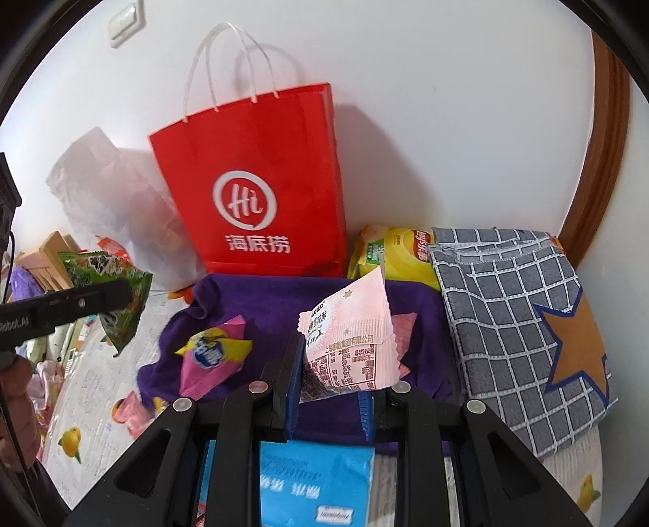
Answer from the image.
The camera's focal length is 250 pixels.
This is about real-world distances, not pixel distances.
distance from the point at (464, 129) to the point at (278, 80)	266 millimeters
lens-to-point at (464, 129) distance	273 millimeters
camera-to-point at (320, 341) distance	94 millimeters
